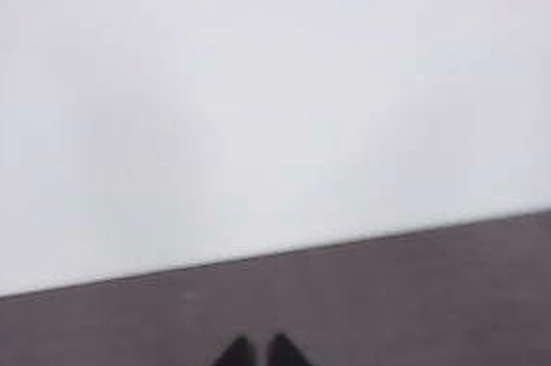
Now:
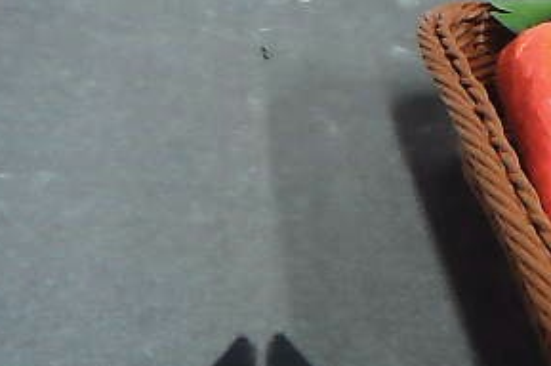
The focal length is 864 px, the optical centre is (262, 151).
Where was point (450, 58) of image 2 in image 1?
out of view
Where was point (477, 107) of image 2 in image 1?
out of view
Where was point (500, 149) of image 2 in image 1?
out of view
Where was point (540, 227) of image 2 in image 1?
out of view
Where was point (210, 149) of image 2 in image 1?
out of view
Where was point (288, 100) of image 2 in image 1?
out of view
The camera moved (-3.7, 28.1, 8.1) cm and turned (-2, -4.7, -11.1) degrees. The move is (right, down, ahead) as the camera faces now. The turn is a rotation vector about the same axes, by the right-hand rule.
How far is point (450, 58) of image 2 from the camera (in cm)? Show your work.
In image 1: out of view, so can't triangulate
Estimated depth ≈ 34.2 cm
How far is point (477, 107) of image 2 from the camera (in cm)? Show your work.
In image 1: out of view, so can't triangulate
Estimated depth ≈ 30.8 cm
